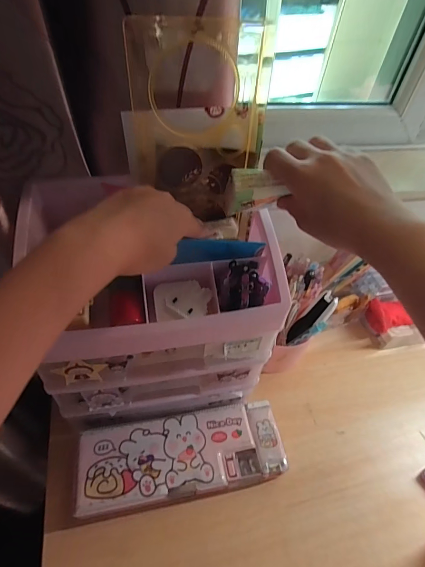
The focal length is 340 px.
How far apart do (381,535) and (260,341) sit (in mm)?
280

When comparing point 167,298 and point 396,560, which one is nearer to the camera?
point 167,298

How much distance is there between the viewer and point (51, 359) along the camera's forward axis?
294mm

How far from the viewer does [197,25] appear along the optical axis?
0.807 feet

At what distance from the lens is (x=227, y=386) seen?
40.6cm

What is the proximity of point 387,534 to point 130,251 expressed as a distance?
1.454 ft

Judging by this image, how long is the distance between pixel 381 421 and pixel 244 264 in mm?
360

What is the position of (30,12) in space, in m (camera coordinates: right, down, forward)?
(-0.122, -0.180, 0.228)

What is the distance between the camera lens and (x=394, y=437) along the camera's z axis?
475 millimetres

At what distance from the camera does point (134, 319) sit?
0.940 ft

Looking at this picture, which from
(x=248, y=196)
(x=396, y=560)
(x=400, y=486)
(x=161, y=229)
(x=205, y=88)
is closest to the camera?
(x=161, y=229)

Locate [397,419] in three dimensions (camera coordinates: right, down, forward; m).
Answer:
(0.267, 0.196, 0.492)

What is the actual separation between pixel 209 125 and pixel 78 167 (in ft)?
0.473

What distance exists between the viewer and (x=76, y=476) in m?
0.377

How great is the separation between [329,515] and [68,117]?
0.500m

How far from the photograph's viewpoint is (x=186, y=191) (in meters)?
0.298

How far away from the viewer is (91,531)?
1.229 ft

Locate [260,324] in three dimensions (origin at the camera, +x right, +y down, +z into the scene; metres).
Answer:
(0.045, 0.038, 0.319)

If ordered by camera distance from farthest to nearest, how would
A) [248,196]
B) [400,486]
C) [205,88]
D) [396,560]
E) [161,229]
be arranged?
[400,486] → [396,560] → [205,88] → [248,196] → [161,229]

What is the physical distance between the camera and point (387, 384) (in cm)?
52.2

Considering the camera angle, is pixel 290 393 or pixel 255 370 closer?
pixel 255 370

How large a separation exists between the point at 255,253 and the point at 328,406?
0.963ft

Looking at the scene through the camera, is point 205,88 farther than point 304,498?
No
